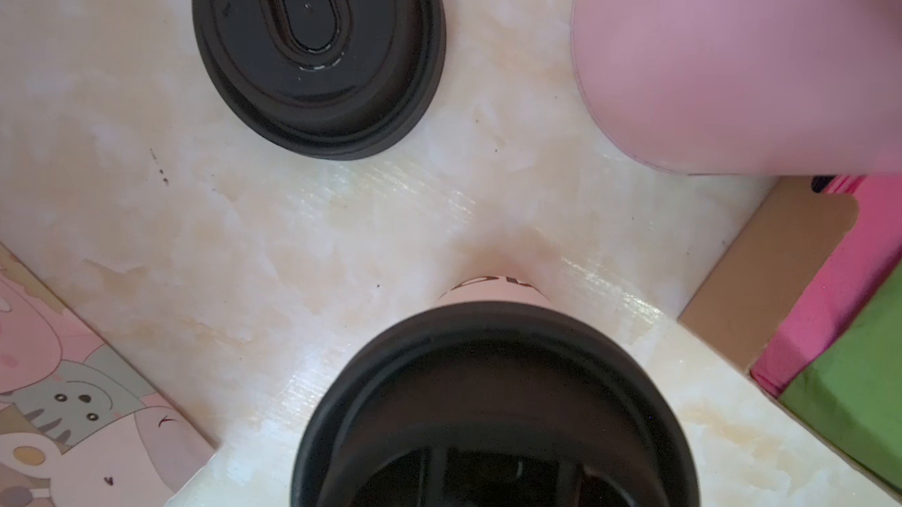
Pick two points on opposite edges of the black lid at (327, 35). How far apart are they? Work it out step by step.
Actual size ≈ 8.4 cm
Endpoints: (196, 35), (445, 35)
Size in pixels = 445 - 196 = 249 px
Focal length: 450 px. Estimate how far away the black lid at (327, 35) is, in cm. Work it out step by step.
Distance from the camera = focal length * actual size / size in pixels = 450 * 8.4 / 249 = 15.2 cm
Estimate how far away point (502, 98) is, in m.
0.182
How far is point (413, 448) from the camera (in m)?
0.077
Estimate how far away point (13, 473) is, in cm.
14.7
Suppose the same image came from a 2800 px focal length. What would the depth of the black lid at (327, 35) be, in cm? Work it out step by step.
Distance from the camera = focal length * actual size / size in pixels = 2800 * 8.4 / 249 = 94.5 cm
